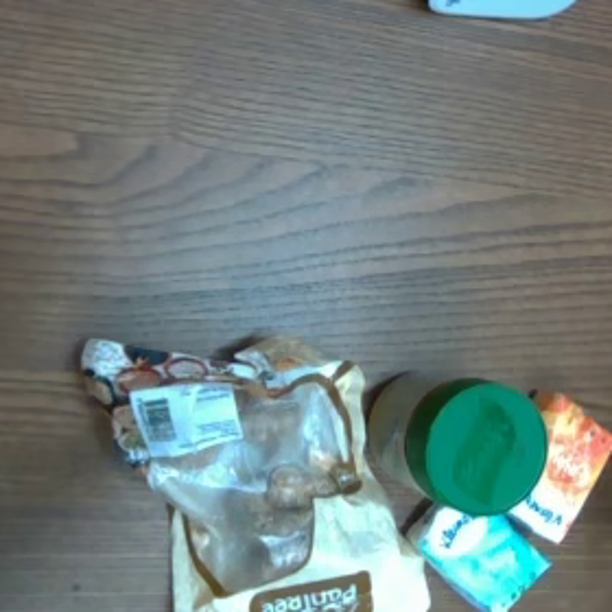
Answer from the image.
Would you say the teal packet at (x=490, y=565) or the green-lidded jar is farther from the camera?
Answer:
The teal packet
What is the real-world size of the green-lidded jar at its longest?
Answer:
0.097 metres
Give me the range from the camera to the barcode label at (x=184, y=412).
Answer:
0.346 metres
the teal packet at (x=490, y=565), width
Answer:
0.049 metres
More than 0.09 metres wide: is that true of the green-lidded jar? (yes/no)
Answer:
No
